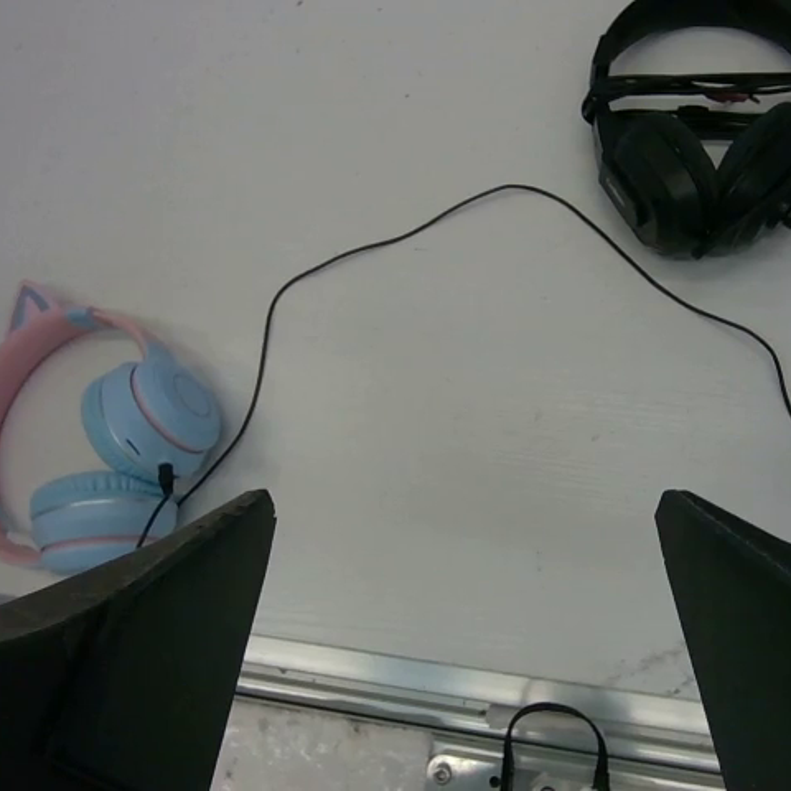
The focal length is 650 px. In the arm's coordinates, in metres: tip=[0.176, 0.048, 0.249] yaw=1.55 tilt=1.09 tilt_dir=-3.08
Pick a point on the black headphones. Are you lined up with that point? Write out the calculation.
Black headphones: at (664, 178)
Where the gripper would land if it went straight down: (537, 539)
Error right in the picture: about 0.086 m
Error up in the picture: about 0.199 m
Picture right, in the arm's axes = (cos(yaw), sin(yaw)) = (cos(1.55), sin(1.55)) = (0.021, 1.000)
Picture up, in the arm's axes = (-sin(yaw), cos(yaw)) = (-1.000, 0.021)
Move = error right * picture right + error up * picture up = 0.086 * (0.021, 1.000) + 0.199 * (-1.000, 0.021) = (-0.197, 0.090) m
New position = tip + move = (0.176, 0.048) + (-0.197, 0.090) = (-0.021, 0.138) m
Distance to move = sqrt((-0.197)^2 + 0.090^2) = 0.217 m
Lined up (within 0.02 m)? 0.217 >= 0.02, so no
